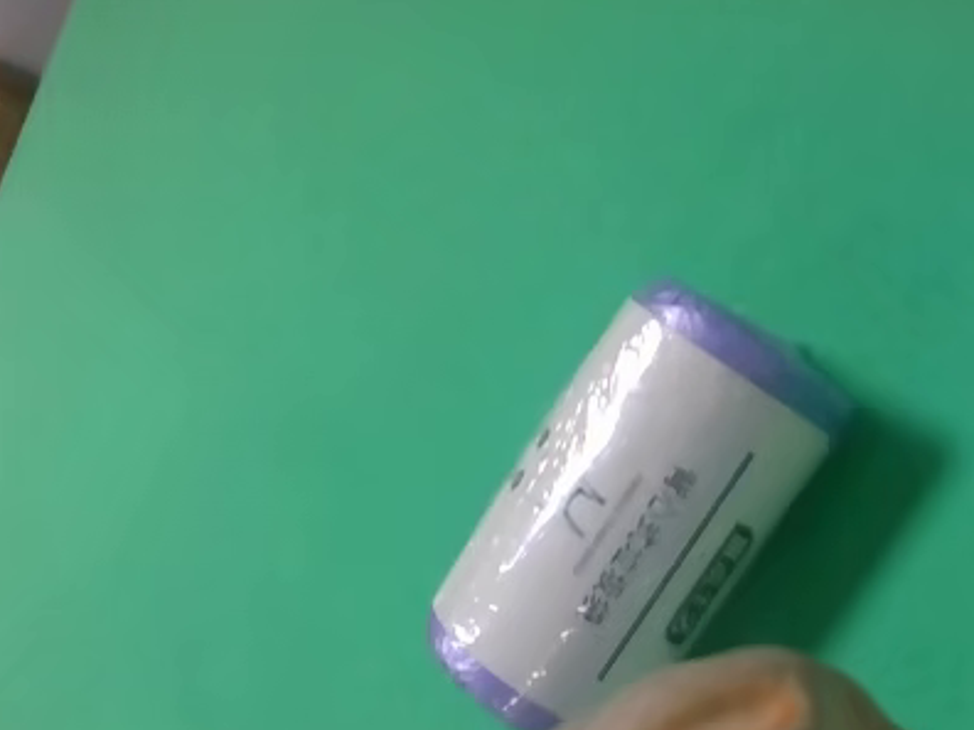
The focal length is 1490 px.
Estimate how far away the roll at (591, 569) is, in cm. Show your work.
Physical span ~ 11.3 cm
Endpoints: (494, 709), (759, 330)
Span in pixels = sqrt((759 - 494)**2 + (709 - 330)**2) = 462 px
Depth = focal length * physical span / span in pixels = 1490 * 11.3 / 462 = 36.4 cm
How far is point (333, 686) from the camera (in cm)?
49.2
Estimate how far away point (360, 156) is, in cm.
58.5
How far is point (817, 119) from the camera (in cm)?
44.5
